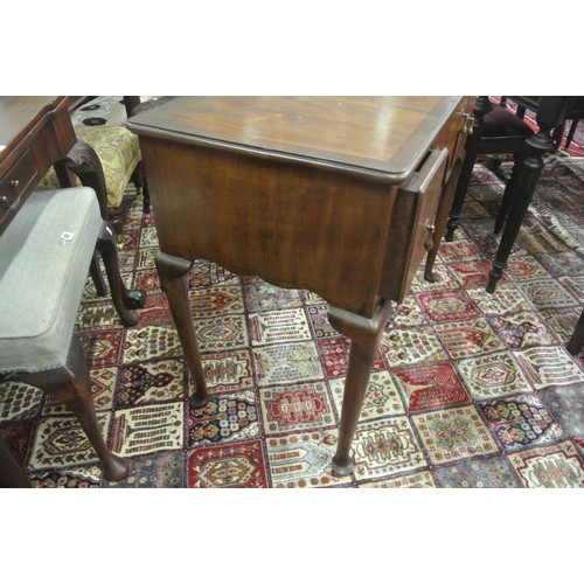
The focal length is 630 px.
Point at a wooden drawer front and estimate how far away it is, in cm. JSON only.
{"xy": [412, 226], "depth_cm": 103.3}
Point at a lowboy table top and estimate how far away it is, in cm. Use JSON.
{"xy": [310, 129], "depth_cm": 111.5}
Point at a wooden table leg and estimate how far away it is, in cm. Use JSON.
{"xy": [356, 373], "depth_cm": 124.4}
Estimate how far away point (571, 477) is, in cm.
148.5
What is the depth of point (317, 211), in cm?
107.0
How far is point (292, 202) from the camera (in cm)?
107.9
